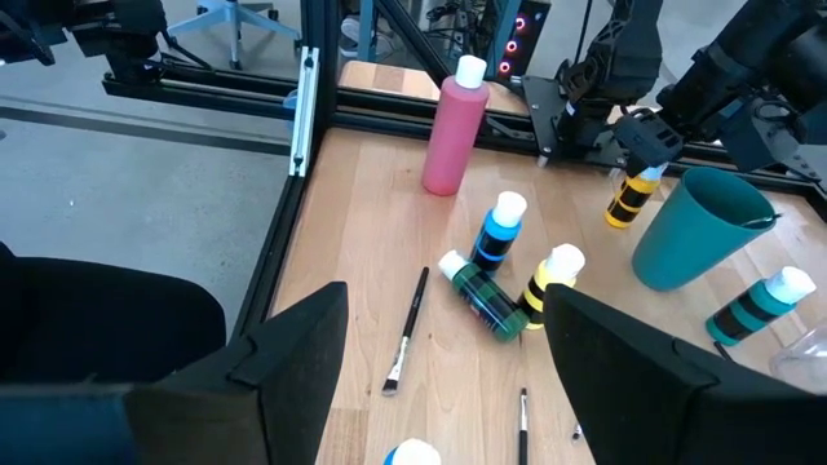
What's the approach-axis offset to the cup from the fingertips? Answer in a sentence.
=> The approach-axis offset between the TCP and the cup is 27.3 cm.
Which way should I jog the tool to line it up with the cup, left or right? Answer in a sentence.
=> In this image, the cup sits on the gripper's right.
